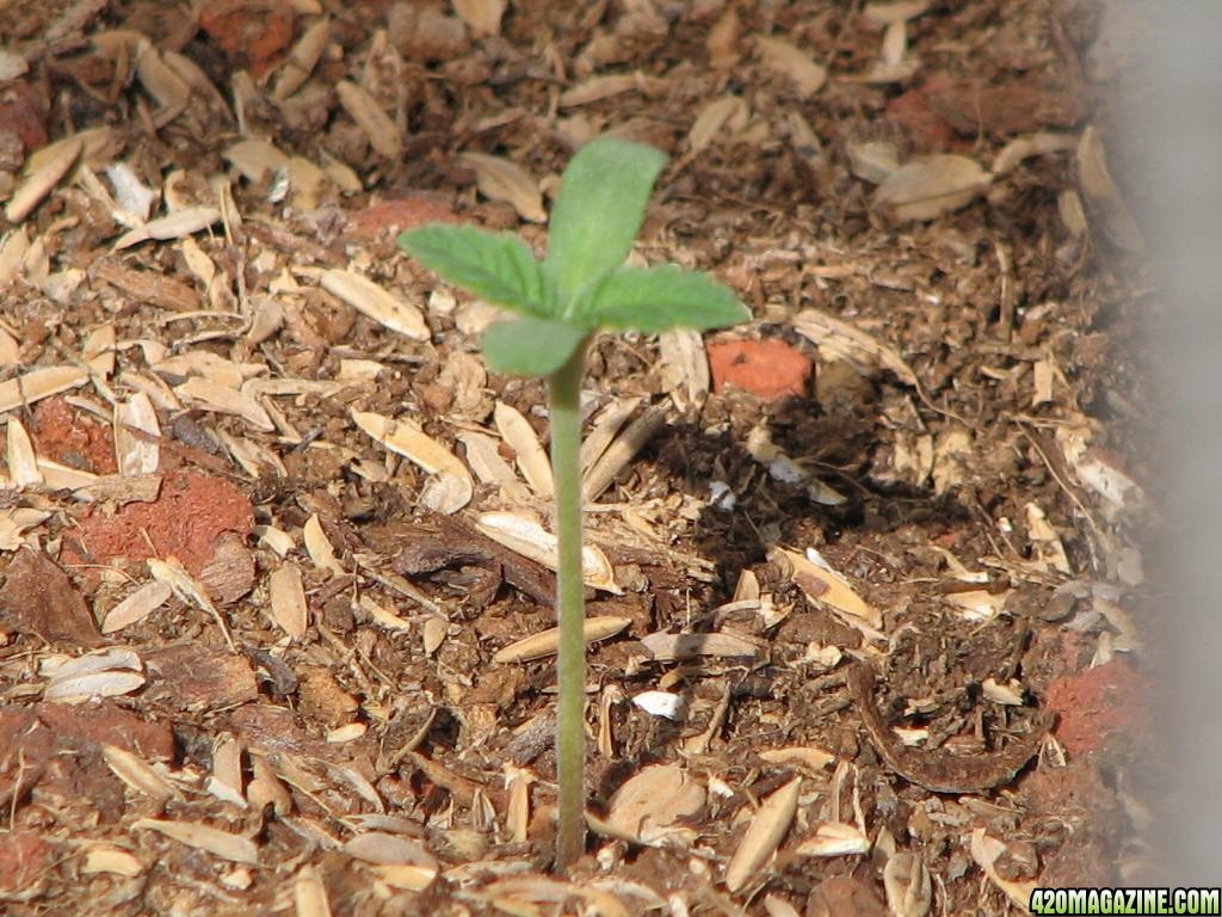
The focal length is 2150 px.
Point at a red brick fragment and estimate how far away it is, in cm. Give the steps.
Pixel: (165, 524)
Endpoints: (65, 547), (248, 503)
Size in pixels = √((248 − 65)² + (547 − 503)²) = 188 px
Real size ≈ 1.5 cm
Depth = focal length × real size ÷ size in pixels = 2150 × 1.5 ÷ 188 = 17.2 cm
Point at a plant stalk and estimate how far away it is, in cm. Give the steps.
Pixel: (569, 608)
Endpoints: (569, 865), (573, 351)
Size in pixels = √((573 − 569)² + (865 − 351)²) = 514 px
Real size ≈ 3.4 cm
Depth = focal length × real size ÷ size in pixels = 2150 × 3.4 ÷ 514 = 14.2 cm
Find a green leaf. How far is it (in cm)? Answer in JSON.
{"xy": [661, 301], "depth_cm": 12.9}
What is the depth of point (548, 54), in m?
0.234
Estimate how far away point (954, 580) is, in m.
0.182
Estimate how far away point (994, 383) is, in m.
0.201
